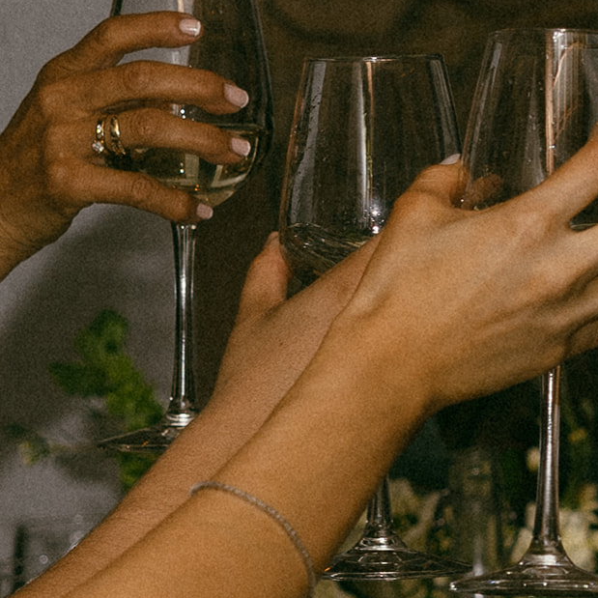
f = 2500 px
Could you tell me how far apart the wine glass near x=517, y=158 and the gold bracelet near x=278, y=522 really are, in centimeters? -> 18.4
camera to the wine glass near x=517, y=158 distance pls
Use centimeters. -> 96.2
